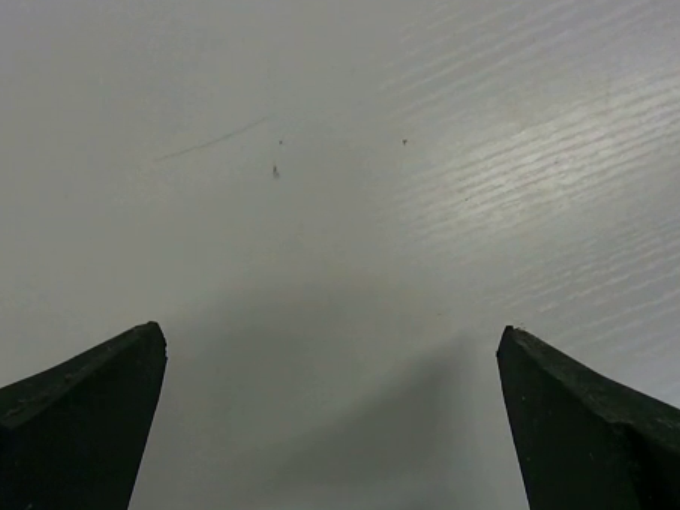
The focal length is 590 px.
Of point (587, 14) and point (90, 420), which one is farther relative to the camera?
point (587, 14)

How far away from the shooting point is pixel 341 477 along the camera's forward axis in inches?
7.10

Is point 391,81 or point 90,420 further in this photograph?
point 391,81

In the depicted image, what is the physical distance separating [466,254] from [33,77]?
0.487 ft

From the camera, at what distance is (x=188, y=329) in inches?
7.27

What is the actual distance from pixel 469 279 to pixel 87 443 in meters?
0.115

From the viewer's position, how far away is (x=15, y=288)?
0.618 feet

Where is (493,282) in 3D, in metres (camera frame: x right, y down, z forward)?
(0.047, 0.009, 0.180)

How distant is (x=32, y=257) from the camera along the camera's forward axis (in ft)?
0.618

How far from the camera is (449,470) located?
0.179 metres

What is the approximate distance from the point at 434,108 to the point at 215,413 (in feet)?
0.383

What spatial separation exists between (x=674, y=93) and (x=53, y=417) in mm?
188

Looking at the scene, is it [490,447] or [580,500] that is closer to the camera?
[580,500]

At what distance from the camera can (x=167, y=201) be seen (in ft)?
0.612

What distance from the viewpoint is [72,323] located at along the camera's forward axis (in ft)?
0.613

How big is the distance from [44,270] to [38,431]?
10.9 cm

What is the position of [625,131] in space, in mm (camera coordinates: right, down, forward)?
(88, -38, 179)

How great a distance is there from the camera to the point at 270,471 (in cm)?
18.2

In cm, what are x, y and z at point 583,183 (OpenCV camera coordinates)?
(7.5, -2.2, 17.9)

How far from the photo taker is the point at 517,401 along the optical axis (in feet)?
0.440

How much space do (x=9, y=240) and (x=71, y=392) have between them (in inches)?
4.28
